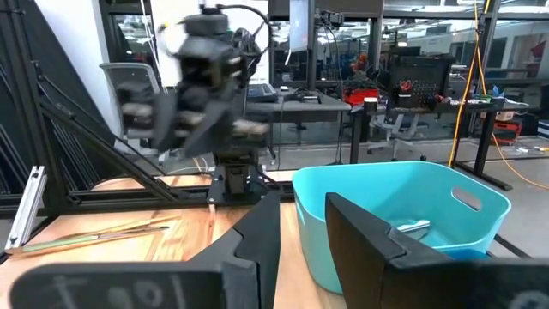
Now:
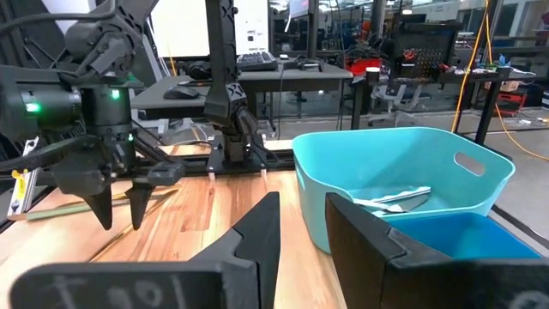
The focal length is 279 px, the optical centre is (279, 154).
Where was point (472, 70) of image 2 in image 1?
[467, 101]
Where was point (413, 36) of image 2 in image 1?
[409, 68]
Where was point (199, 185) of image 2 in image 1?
[199, 217]
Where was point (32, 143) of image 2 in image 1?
[36, 173]
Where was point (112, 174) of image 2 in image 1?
moved
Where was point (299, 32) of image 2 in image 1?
[299, 62]
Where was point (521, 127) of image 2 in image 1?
[519, 156]
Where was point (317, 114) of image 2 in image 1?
[317, 142]
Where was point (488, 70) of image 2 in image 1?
[482, 101]
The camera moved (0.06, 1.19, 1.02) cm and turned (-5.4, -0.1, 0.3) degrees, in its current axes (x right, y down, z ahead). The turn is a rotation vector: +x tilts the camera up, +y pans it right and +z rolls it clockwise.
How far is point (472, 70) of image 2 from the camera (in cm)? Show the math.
Match in image 1: (467, 101)
Lens distortion: small
Corrected for the turn = (467, 101) rotated by (5.4, 0.1, -0.3) degrees = (472, 72)
Shift in y = 72 − 70 = 2 px, too small to triangulate
Depth ≈ 219.6 cm
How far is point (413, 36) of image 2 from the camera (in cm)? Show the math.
Match in image 1: (409, 68)
Lens distortion: small
Corrected for the turn = (409, 68) rotated by (5.4, 0.1, -0.3) degrees = (414, 37)
Shift in x = 414 − 413 = 1 px, too small to triangulate
Depth ≈ 195.9 cm
